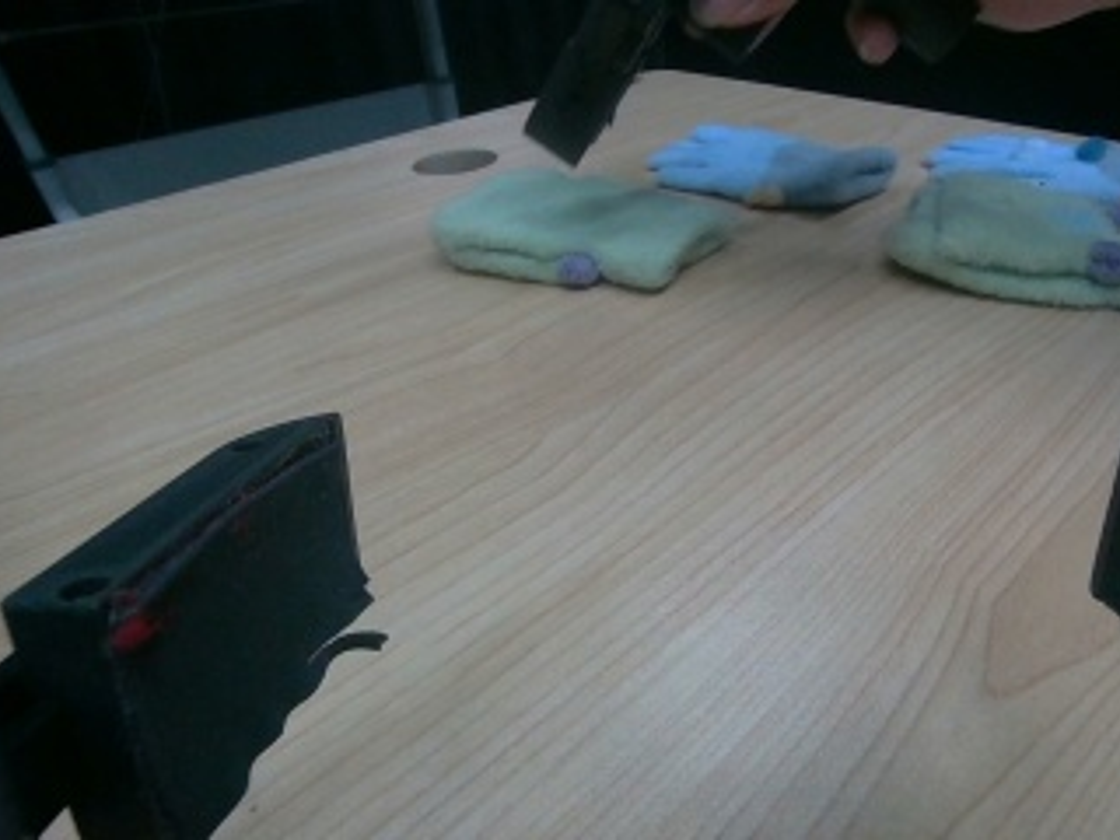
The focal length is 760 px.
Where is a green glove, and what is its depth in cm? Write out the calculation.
Position in the image: (544, 225)
Opposite edges: (439, 211), (717, 250)
Size in pixels = √((717 − 439)² + (250 − 211)²) = 281 px
Real size ≈ 11.5 cm
Depth = focal length × real size ÷ size in pixels = 760 × 11.5 ÷ 281 = 31.1 cm
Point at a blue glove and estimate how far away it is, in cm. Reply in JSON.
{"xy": [761, 166], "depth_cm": 37.3}
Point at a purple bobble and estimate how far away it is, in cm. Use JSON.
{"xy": [1111, 257], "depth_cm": 25.7}
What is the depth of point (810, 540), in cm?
18.2
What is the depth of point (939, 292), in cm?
28.1
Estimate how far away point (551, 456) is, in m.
0.212
